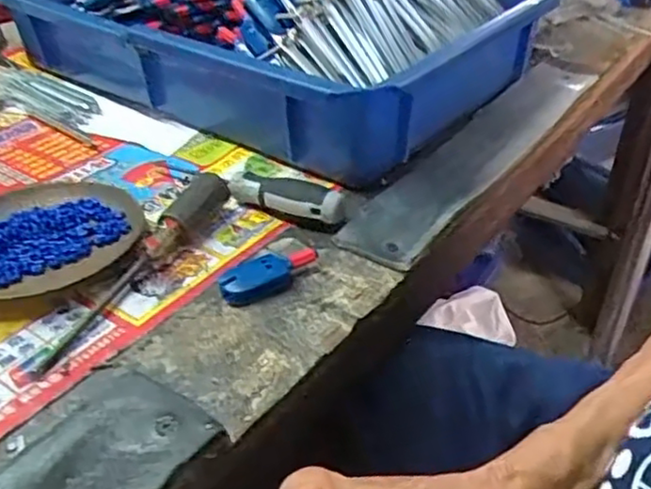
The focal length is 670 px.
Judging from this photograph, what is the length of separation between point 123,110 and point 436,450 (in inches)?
15.79

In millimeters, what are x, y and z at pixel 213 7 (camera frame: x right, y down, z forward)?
(-108, -227, 642)

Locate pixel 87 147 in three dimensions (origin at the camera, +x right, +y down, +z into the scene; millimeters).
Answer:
(-183, -75, 516)

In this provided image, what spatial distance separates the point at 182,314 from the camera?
35.1 cm

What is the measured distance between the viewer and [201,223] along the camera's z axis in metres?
0.415

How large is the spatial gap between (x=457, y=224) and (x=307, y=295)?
11.7 cm

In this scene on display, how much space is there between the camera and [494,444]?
34.9 cm

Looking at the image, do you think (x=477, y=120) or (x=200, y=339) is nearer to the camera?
(x=200, y=339)

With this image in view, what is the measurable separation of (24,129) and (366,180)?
0.295 metres

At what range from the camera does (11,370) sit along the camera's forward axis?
1.047ft

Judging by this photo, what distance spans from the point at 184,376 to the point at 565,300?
1.116 m

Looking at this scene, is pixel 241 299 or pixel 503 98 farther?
pixel 503 98

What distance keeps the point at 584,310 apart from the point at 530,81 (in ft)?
2.641

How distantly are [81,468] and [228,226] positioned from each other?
0.190 metres

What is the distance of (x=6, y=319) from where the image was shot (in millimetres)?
350

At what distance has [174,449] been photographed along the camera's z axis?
265mm

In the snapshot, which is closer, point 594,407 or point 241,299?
point 594,407

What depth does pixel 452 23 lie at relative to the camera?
0.547 m

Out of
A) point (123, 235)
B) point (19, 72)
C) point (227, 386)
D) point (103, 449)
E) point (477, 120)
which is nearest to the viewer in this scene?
point (103, 449)

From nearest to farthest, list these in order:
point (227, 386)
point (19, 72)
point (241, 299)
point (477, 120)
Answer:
1. point (227, 386)
2. point (241, 299)
3. point (477, 120)
4. point (19, 72)

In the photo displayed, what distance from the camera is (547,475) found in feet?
0.795

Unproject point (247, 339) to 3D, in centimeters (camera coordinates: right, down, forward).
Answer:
(-3.9, 4.7, 33.5)

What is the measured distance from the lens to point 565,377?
14.72 inches
